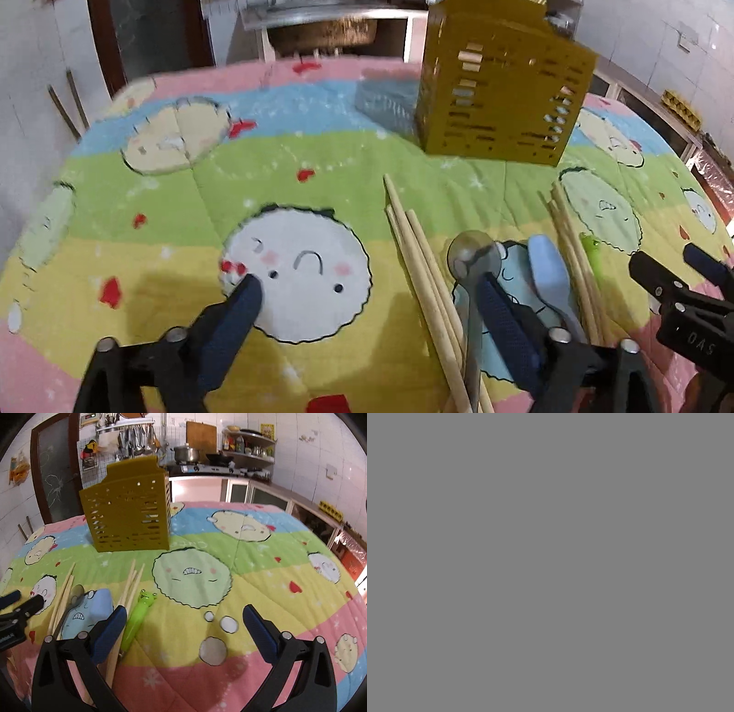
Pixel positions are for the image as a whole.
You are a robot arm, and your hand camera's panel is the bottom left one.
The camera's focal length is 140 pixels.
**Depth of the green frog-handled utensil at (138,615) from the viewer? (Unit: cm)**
14.9

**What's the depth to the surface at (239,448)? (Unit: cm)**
127.9

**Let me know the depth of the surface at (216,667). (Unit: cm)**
10.9

